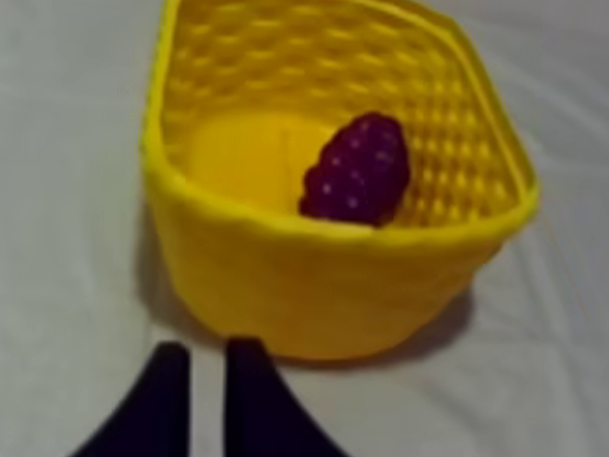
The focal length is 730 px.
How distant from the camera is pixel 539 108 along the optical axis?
0.57 meters

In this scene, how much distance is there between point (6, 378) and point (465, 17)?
52.9 centimetres

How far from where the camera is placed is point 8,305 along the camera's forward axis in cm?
34.6

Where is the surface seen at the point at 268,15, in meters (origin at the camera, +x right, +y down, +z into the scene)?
(-0.021, -0.128, 0.424)

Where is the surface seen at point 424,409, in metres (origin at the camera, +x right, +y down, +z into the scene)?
(0.061, 0.090, 0.351)

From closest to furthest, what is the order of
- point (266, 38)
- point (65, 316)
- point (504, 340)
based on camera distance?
point (65, 316) < point (504, 340) < point (266, 38)

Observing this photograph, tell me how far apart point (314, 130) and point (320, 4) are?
8.4 cm

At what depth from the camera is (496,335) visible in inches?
15.57

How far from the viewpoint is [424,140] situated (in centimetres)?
41.9

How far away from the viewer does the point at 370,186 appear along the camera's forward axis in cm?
39.0

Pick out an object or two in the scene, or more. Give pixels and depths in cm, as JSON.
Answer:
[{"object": "grapes", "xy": [357, 168], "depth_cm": 39.0}]

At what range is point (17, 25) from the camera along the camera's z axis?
1.696 ft

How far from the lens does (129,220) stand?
1.325ft

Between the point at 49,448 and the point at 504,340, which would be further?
the point at 504,340

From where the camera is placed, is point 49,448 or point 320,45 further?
point 320,45

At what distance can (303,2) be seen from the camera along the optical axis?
0.42 meters

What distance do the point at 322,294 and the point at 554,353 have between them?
0.17 m

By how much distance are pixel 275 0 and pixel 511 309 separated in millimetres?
230
